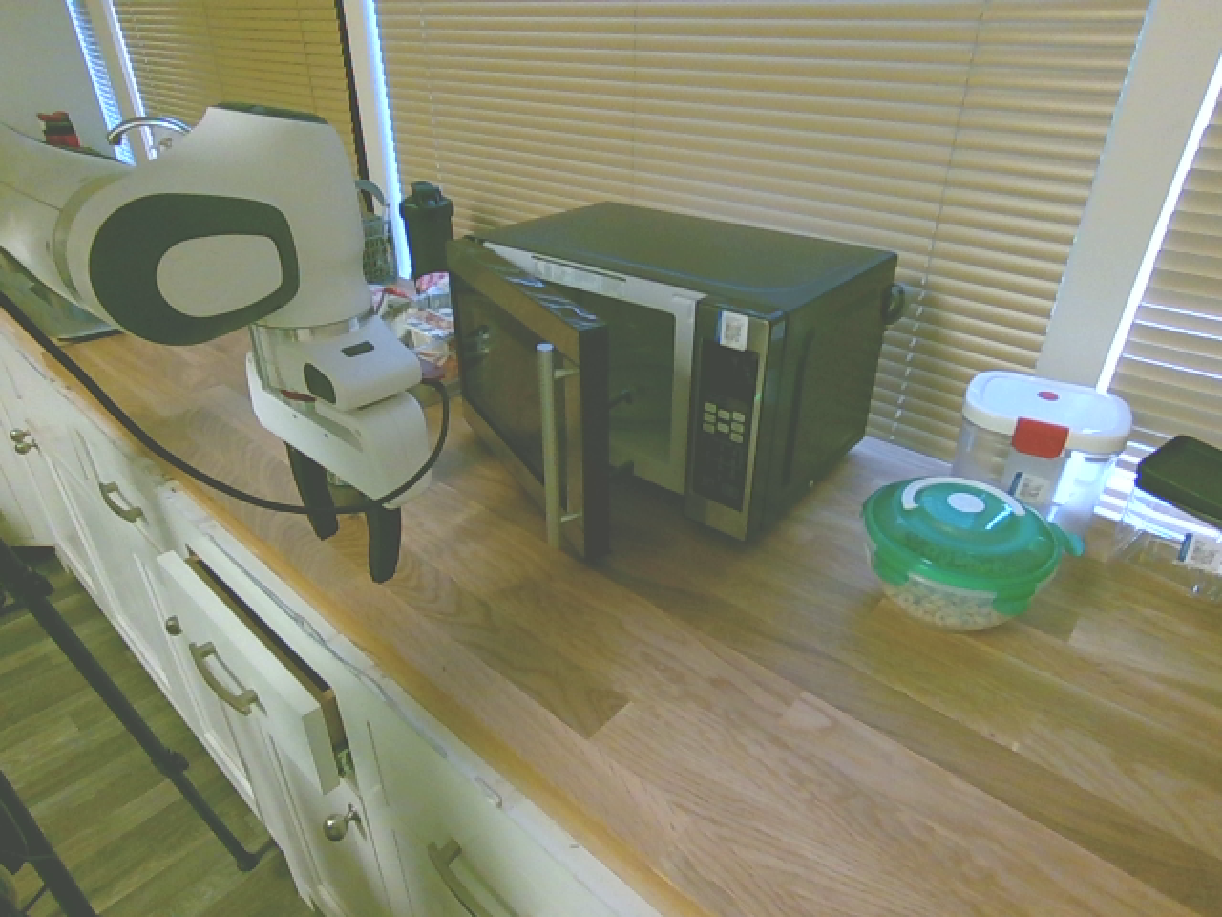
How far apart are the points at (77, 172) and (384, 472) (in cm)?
24.7
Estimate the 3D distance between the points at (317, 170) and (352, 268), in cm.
6.6
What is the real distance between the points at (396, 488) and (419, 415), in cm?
5.2
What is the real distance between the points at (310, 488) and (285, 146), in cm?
28.5
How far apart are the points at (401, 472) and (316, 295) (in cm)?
12.9
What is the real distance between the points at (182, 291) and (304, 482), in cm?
24.5
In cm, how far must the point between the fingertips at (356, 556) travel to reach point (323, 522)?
4.4
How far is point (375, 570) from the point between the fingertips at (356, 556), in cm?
5.3
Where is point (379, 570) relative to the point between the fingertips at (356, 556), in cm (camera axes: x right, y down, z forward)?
3.2, 0.5, -4.2
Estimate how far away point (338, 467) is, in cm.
56.2
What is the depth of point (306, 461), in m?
0.626
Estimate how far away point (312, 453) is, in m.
0.585
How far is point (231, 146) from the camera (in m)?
0.440
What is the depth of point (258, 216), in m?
0.438
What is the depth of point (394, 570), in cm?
62.0
